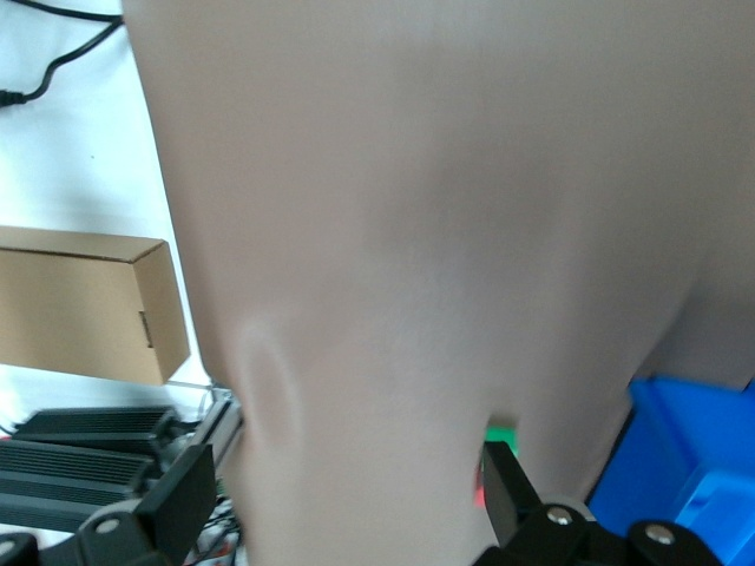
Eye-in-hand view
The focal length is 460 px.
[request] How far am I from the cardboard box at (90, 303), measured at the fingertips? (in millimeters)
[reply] 431 millimeters
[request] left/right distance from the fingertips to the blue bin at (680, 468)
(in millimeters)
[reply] right by 284 millimeters
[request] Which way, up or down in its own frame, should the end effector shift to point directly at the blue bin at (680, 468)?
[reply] down
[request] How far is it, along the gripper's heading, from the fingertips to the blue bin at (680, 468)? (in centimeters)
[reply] 22.8 centimeters
